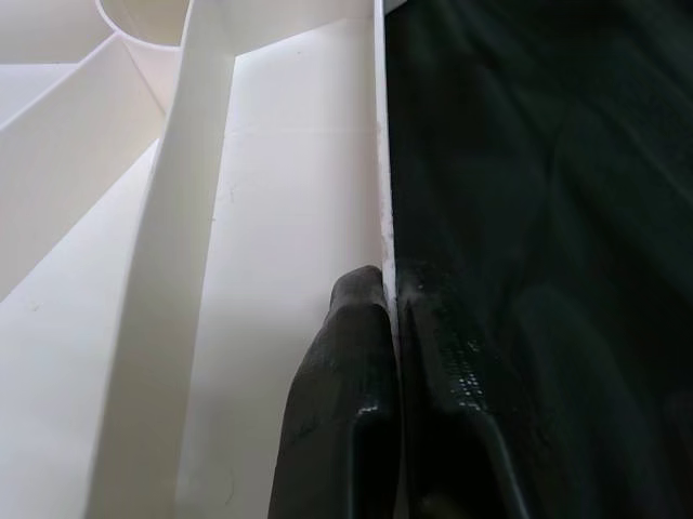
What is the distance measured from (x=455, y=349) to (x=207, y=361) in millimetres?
95

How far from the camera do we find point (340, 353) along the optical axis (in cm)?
6.6

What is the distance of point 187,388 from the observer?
12.6 centimetres

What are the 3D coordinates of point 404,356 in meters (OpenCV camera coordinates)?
(0.009, 0.016, 0.071)

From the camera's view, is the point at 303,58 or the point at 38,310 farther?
the point at 303,58

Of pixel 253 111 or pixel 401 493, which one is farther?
pixel 253 111

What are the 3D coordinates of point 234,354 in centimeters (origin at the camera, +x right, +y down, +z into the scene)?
(-3.7, 3.0, 13.9)

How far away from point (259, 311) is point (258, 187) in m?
0.049

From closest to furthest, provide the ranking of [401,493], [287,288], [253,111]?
[401,493] < [287,288] < [253,111]

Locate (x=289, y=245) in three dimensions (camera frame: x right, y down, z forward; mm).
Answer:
(-21, -5, 152)

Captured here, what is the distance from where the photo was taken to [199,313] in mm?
143

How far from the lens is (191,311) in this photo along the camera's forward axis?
13.9 cm

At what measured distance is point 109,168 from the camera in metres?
0.178

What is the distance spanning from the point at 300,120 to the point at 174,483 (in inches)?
5.39

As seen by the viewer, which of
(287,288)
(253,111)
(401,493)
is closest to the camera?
(401,493)

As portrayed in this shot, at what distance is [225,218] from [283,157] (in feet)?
0.110

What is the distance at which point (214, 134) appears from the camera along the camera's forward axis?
0.172 meters

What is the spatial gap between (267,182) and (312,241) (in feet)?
0.107

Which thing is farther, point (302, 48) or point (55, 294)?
point (302, 48)

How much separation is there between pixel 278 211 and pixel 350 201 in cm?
2.6

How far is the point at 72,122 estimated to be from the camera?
0.161 m

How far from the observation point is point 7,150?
0.147m

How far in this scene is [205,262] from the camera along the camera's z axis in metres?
0.153
